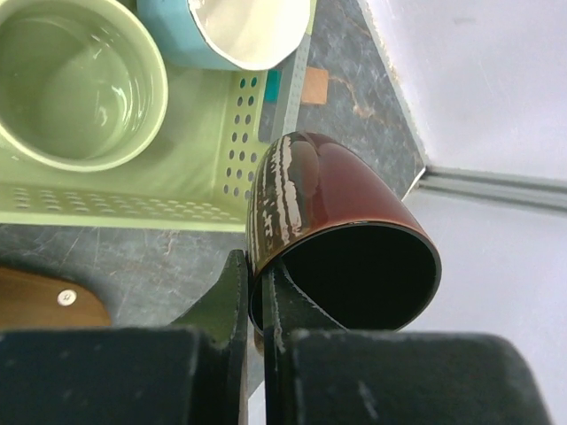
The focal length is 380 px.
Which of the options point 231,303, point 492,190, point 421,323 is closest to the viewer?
point 231,303

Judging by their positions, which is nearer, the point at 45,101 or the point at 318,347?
the point at 318,347

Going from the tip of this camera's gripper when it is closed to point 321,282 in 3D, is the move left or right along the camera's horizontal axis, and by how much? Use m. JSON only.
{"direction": "right", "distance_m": 0.026}

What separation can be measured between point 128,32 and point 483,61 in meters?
0.35

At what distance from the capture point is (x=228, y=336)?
0.07 m

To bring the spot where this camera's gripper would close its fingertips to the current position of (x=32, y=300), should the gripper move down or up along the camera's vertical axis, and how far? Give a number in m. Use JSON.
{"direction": "down", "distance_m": 0.042}

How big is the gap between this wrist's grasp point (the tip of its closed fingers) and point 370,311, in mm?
49

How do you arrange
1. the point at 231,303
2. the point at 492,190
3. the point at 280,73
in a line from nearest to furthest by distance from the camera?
the point at 231,303 → the point at 280,73 → the point at 492,190

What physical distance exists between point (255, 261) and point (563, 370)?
0.35 meters

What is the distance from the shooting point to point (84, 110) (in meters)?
0.26

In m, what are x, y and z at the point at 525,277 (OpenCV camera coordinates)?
(0.252, 0.068, 0.412)

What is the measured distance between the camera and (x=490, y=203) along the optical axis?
0.50m

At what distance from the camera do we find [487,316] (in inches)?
15.88

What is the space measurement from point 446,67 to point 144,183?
1.126 feet

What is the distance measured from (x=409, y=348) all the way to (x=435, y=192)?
0.56 metres

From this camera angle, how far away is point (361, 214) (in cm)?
11.2

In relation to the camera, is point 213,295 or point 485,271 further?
point 485,271

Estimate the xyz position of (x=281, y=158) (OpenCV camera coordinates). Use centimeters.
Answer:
(-0.1, -2.1, 14.9)

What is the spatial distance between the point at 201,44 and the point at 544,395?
385 millimetres

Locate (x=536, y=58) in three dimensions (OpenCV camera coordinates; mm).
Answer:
(233, -142, 366)

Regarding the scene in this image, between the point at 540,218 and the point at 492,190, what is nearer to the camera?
the point at 540,218

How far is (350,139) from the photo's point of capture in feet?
1.42

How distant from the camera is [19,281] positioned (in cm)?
23.7

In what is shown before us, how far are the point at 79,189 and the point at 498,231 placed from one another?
1.468 feet

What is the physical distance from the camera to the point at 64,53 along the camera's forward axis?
0.806 ft

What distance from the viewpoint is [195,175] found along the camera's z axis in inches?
12.74

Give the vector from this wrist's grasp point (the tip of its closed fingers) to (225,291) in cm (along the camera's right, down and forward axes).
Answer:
(-0.5, 0.3, -5.1)
